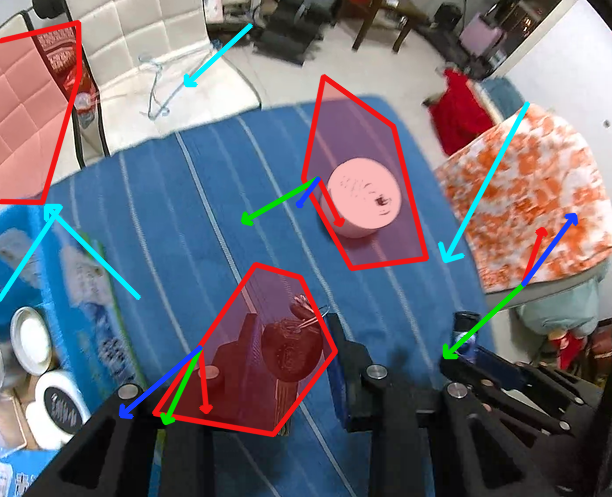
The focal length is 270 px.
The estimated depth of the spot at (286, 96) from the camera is one thousand one hundred sixty-six millimetres.
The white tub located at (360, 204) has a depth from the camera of two hundred twenty-six millimetres.
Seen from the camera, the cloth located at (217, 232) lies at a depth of two hundred twenty-eight millimetres.
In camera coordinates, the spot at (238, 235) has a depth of two hundred thirty-two millimetres.
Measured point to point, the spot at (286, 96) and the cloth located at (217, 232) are one thousand one hundred eighty-eight millimetres apart.
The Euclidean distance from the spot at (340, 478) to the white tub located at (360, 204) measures two hundred seventy-two millimetres.
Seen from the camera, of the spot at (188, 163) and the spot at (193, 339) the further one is the spot at (188, 163).
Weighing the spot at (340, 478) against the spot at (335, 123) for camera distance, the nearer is the spot at (340, 478).
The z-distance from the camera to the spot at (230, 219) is two hundred thirty-three millimetres.
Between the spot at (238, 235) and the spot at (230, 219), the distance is seventeen millimetres.
